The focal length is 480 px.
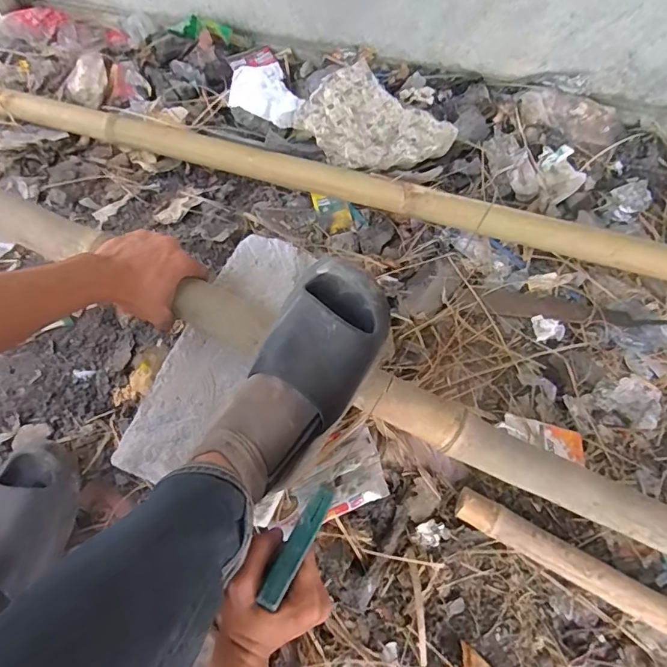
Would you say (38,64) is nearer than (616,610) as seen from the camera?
No

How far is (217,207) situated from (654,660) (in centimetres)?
86.7

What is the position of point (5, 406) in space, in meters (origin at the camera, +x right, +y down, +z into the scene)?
(-0.449, 0.100, 0.654)

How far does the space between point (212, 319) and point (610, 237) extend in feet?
1.919

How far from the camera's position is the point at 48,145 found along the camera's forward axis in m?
0.815

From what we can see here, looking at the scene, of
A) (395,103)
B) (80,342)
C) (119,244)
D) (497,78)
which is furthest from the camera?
(497,78)

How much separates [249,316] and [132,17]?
0.695 m

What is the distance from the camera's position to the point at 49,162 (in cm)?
82.7

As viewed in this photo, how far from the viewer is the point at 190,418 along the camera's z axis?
22.58 inches

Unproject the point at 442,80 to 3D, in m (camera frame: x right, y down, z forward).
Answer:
(0.198, -0.458, 0.865)

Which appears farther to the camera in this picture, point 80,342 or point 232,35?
point 232,35

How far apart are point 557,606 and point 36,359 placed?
77.0 centimetres

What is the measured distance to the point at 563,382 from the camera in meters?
0.691

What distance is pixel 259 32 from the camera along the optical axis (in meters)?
0.882

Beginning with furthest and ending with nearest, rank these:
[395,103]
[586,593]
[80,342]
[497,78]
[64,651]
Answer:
1. [497,78]
2. [395,103]
3. [80,342]
4. [586,593]
5. [64,651]

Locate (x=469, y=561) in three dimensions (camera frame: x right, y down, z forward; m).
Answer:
(0.171, 0.286, 0.598)

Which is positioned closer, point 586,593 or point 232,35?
point 586,593

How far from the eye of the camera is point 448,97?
0.857 meters

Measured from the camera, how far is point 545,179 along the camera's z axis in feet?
2.710

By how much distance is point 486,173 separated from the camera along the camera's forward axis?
822 millimetres

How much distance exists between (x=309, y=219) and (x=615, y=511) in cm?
59.6

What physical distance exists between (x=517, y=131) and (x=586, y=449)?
0.524m

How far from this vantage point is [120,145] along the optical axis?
0.817 meters
